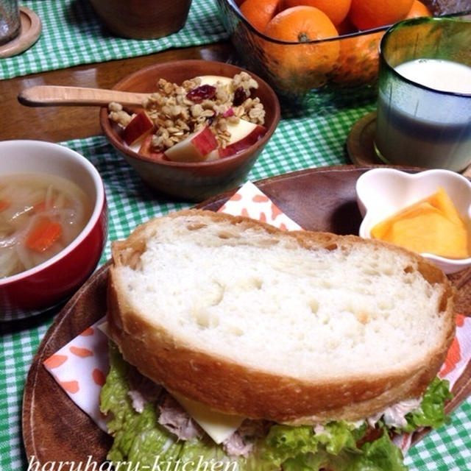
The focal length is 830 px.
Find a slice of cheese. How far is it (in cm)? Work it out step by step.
Position in the image: (202, 412)
Edges: (98, 327), (230, 434)
Span in pixels = √((230 - 98)² + (434 - 327)²) = 170 px
Real span ≈ 8.0 cm
Depth = focal length × real span / span in pixels = 830 × 8.0 / 170 = 39.1 cm
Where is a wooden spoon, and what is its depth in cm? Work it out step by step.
Position in the image: (78, 96)
Edges: (18, 96), (147, 97)
Span in pixels = √((147 - 18)² + (97 - 96)²) = 129 px
Real span ≈ 8.1 cm
Depth = focal length × real span / span in pixels = 830 × 8.1 / 129 = 52.1 cm
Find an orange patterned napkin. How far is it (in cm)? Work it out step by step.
Position in the image: (94, 341)
Edges: (44, 362), (468, 318)
Span in pixels = √((468 - 44)² + (362 - 318)²) = 426 px
Real span ≈ 21.6 cm
Depth = focal length × real span / span in pixels = 830 × 21.6 / 426 = 42.1 cm
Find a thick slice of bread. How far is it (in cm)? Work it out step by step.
Position in the image: (276, 316)
Edges: (108, 292), (450, 342)
Span in pixels = √((450 - 108)² + (342 - 292)²) = 346 px
Real span ≈ 16.8 cm
Depth = focal length × real span / span in pixels = 830 × 16.8 / 346 = 40.3 cm
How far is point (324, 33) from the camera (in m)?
0.547
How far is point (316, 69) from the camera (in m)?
0.555
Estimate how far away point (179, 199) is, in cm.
53.4
